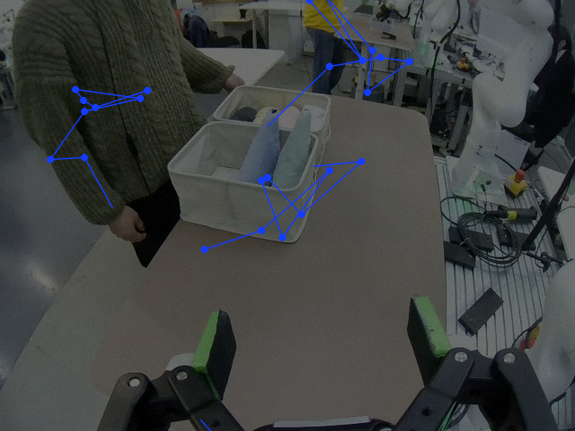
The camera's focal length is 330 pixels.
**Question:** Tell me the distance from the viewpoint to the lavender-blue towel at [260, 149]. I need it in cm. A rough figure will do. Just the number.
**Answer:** 68

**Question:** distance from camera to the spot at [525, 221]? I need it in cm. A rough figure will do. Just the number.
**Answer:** 92

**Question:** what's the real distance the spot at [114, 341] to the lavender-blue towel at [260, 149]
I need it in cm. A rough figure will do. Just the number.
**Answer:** 48

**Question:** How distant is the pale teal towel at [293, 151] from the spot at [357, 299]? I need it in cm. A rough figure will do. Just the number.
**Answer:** 32

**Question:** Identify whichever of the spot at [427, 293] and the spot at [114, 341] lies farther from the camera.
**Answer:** spot at [427, 293]

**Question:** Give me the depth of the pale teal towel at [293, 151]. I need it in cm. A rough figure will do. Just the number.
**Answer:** 66

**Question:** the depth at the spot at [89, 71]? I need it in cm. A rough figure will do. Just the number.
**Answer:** 51

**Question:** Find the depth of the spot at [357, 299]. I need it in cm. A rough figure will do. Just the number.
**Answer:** 58

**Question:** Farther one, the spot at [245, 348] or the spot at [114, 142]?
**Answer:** spot at [114, 142]

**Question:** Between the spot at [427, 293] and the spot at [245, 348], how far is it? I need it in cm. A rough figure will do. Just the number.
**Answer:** 36

